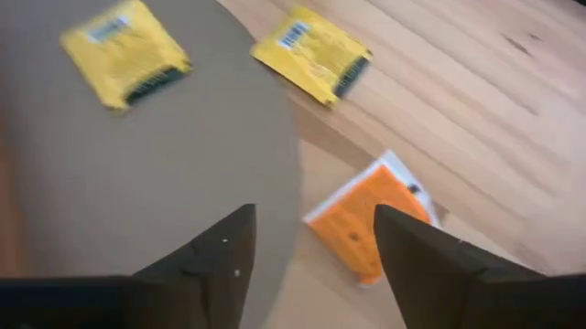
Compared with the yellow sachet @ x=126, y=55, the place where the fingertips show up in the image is lower.
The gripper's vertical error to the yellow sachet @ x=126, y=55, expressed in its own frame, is 6 centimeters up.
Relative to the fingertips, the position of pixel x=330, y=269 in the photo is lower.
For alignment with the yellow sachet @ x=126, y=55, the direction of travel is left.
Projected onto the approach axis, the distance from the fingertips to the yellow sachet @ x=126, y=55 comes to 13 centimeters.
